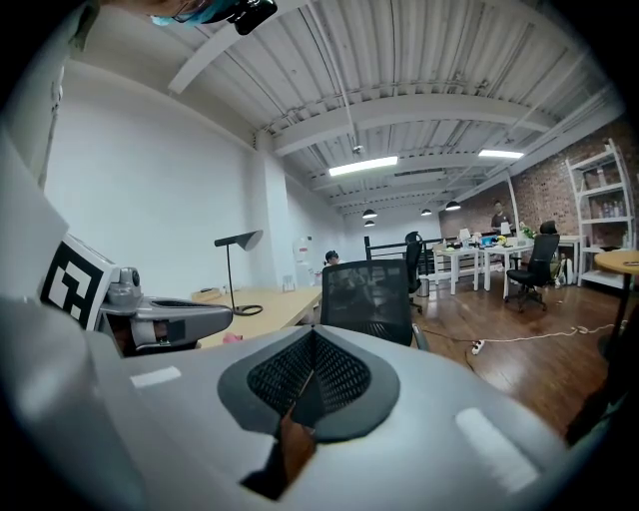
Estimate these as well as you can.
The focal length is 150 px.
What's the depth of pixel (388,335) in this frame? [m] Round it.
0.67

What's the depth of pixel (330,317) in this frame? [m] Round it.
0.81

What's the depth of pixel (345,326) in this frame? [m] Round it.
0.78

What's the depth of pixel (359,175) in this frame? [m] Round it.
3.41

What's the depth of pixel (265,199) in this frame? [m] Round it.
1.84

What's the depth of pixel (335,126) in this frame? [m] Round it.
1.62

